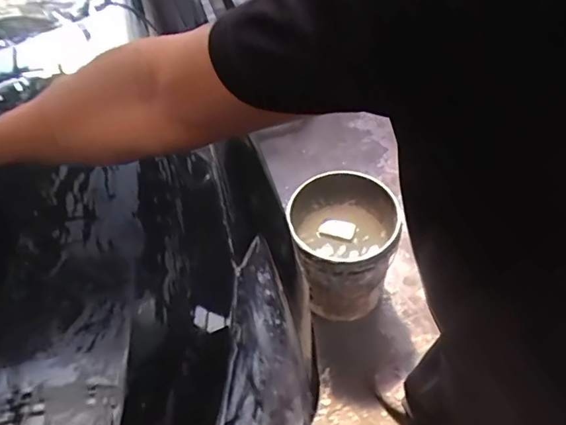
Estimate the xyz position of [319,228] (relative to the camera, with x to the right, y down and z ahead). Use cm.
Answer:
(10.4, 4.4, 138.5)

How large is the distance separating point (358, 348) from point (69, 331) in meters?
0.953

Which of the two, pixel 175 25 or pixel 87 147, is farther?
pixel 175 25

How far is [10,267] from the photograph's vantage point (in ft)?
2.011

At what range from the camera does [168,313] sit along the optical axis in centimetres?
63.1

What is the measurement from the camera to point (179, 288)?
649 mm

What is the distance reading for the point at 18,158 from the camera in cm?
49.2

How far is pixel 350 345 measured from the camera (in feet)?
4.598

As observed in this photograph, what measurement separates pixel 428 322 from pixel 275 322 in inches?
34.20

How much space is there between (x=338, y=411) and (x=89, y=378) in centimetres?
88.2

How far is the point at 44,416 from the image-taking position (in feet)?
1.803

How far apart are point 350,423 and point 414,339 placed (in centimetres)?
29.9

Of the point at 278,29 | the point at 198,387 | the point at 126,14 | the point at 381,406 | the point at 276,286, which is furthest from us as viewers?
the point at 381,406

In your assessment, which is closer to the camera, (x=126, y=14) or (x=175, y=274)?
(x=175, y=274)

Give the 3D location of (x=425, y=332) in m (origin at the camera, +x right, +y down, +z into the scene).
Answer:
(0.414, 0.348, 1.414)

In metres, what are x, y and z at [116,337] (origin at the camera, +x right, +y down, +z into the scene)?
(-0.197, 0.148, 0.599)

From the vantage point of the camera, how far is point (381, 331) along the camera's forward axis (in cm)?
142.2

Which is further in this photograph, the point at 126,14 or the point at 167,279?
the point at 126,14

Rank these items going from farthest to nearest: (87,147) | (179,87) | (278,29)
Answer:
(87,147) → (179,87) → (278,29)

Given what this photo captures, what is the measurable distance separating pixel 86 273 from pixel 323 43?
18.32 inches

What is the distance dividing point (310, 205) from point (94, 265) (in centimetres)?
84.8

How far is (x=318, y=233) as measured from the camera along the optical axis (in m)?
1.375

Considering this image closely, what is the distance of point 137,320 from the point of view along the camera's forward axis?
0.611 meters
